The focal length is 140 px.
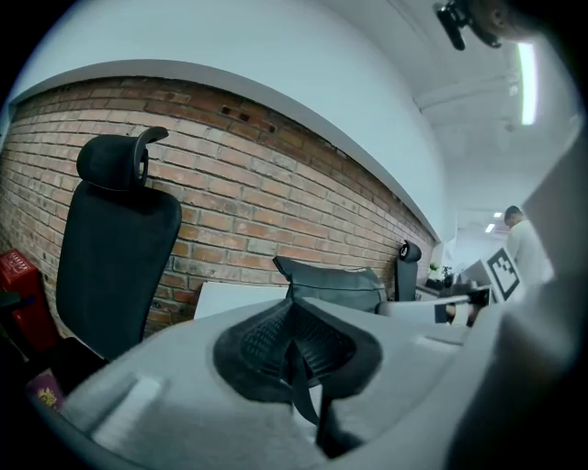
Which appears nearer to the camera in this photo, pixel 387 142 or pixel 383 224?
pixel 387 142

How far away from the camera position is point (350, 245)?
713 mm

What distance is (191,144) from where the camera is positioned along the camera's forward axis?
0.352 meters

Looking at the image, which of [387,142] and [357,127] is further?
[387,142]

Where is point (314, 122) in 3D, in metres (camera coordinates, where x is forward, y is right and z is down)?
(0.433, 0.082, -0.421)

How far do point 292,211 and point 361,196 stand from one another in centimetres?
43.2

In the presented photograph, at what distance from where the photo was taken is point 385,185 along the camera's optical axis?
0.806m

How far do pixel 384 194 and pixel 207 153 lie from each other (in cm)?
99.7

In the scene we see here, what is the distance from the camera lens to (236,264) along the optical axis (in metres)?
0.475

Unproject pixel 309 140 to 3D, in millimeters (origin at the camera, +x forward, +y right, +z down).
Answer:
(530, 71, -406)

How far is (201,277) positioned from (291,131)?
2.166 feet

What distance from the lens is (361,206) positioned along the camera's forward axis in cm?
71.6

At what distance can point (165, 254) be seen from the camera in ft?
0.598

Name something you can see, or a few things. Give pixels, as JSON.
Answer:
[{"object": "bag", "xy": [335, 285]}]

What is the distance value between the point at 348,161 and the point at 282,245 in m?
0.545

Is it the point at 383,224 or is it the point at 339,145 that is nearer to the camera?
the point at 339,145

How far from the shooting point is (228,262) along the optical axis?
0.461 meters

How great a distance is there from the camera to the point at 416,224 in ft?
3.772
